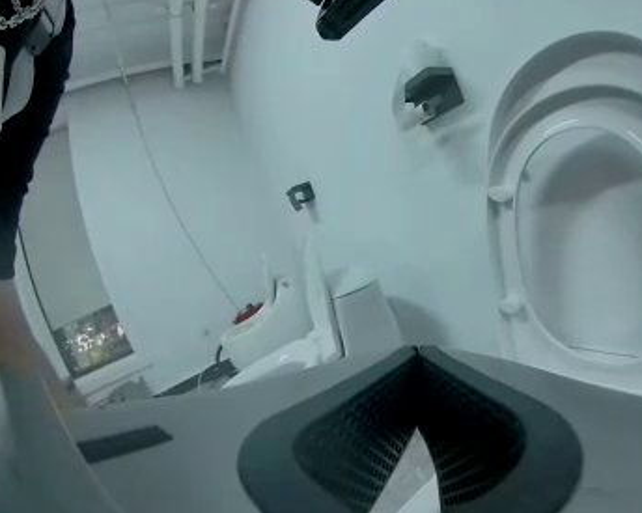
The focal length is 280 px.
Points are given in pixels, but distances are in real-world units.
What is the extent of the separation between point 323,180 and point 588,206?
1.21 m

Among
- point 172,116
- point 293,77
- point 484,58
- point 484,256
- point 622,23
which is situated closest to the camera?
point 622,23

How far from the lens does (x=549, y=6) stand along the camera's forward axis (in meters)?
0.27

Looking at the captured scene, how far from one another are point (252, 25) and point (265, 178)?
1110 millimetres

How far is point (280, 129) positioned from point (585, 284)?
1699 millimetres

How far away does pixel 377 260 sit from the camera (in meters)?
1.21

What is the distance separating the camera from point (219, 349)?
219.7cm

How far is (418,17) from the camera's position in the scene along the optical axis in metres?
0.53

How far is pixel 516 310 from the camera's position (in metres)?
0.37

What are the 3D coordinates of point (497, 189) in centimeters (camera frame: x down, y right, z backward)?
(-9.2, 24.5, -33.9)

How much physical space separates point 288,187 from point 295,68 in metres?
0.81

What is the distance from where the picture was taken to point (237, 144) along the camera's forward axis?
248.7 centimetres

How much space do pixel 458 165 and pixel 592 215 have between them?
421 millimetres

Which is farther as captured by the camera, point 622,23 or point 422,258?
point 422,258

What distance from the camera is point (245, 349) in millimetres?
1718

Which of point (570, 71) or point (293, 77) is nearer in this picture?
point (570, 71)

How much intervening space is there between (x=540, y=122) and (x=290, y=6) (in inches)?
54.25

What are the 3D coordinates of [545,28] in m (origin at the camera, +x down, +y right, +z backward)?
(-0.410, 0.372, -0.295)

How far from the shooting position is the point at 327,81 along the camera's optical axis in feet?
3.37

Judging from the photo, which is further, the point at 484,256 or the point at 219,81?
the point at 219,81

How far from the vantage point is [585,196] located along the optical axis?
0.859ft

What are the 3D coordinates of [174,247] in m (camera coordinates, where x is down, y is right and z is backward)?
(-0.047, -1.155, -2.314)

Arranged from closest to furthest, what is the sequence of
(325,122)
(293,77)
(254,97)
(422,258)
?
1. (422,258)
2. (325,122)
3. (293,77)
4. (254,97)
